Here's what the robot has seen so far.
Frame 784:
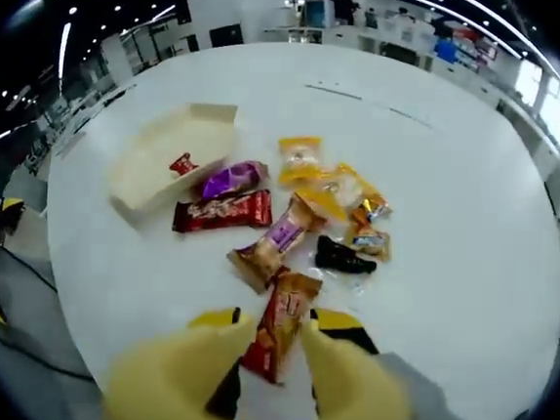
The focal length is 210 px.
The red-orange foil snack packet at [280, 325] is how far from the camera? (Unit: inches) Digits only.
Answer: 4.7
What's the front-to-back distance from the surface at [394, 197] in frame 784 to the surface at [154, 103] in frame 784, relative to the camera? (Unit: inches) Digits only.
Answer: 10.0
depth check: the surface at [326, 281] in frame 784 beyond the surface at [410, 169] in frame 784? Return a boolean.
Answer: false
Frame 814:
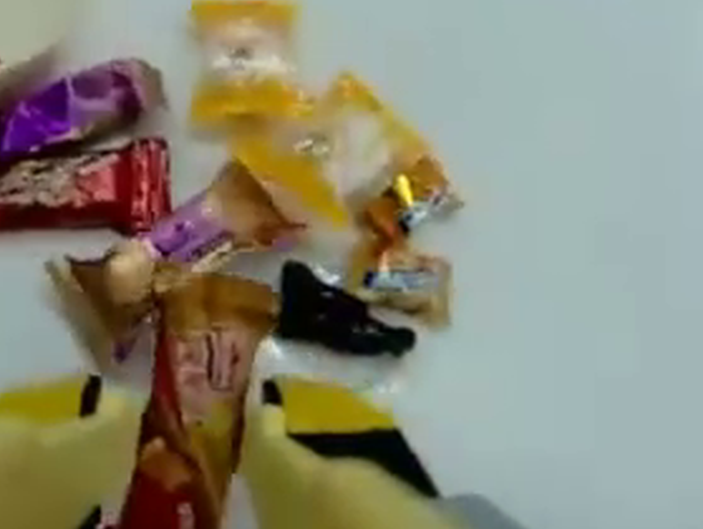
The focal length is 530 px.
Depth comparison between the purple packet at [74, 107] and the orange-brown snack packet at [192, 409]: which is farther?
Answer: purple packet
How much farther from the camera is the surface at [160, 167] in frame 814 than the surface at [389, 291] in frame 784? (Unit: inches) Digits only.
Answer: 1.8
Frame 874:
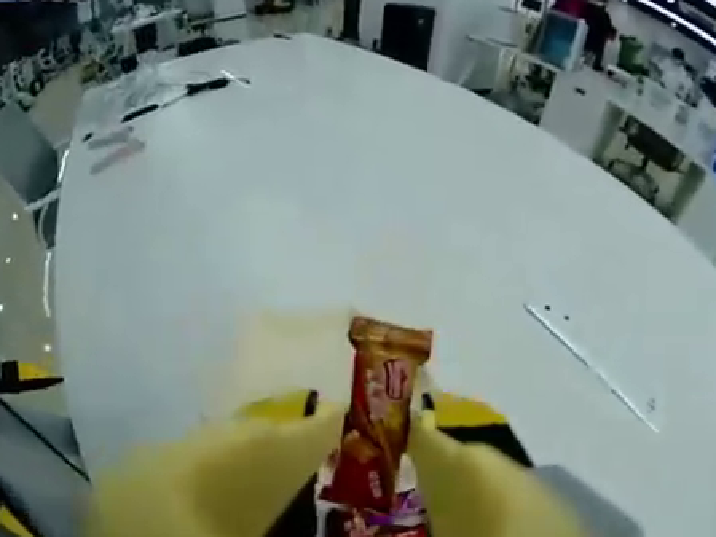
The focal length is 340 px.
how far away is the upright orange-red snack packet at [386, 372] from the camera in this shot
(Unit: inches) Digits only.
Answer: 5.0
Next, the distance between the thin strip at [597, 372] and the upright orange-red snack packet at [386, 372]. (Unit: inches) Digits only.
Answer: 15.1
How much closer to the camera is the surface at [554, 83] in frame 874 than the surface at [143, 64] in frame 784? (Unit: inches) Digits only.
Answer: 94.5
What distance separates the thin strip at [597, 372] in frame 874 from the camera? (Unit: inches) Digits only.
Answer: 13.5
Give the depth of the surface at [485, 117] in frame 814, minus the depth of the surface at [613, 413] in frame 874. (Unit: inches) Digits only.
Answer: -2.4
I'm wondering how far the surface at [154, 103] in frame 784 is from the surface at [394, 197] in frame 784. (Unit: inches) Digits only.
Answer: 23.9
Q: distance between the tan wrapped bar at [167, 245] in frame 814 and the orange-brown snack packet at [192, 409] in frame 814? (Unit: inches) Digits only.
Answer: 2.5
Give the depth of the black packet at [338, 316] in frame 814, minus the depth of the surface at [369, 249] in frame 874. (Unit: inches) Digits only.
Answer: -11.1
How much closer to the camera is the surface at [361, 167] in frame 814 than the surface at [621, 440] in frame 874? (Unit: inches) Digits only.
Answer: 3.3
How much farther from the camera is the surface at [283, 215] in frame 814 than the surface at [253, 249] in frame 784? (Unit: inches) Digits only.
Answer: 1.2
